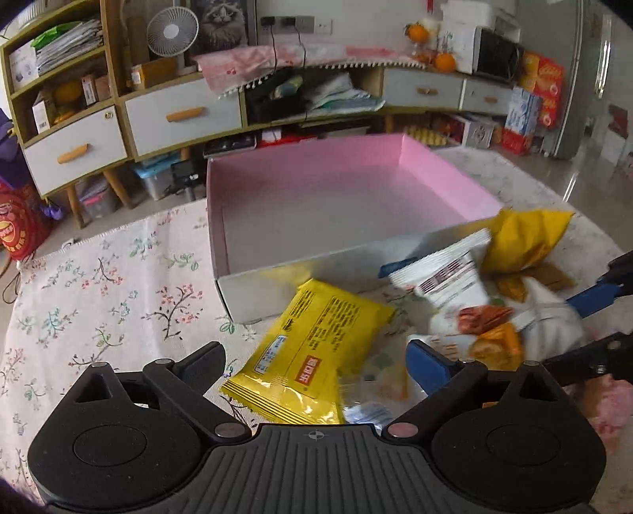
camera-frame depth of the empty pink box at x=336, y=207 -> Approx. 29.6cm
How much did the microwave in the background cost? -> The photo doesn't show its price, so I can't tell.
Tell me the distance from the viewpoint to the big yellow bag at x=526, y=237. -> Approx. 18.4cm
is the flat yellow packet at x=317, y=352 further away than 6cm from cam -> Yep
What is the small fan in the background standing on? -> A wooden cabinet
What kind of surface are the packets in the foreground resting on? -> They are on a table covered with a white floral-print cloth.
